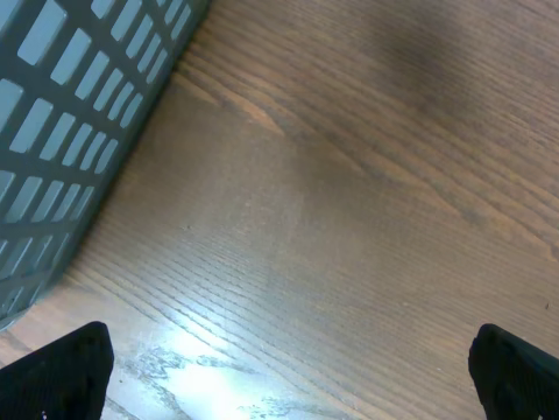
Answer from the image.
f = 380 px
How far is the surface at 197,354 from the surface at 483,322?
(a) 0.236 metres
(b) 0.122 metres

a

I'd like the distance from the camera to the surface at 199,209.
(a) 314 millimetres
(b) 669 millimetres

a

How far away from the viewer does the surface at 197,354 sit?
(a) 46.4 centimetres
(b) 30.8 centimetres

b

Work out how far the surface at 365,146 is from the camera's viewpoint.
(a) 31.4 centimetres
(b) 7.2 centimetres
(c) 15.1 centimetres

a

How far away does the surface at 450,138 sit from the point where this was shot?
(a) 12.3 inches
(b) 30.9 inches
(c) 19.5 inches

a

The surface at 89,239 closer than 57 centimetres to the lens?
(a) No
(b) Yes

b

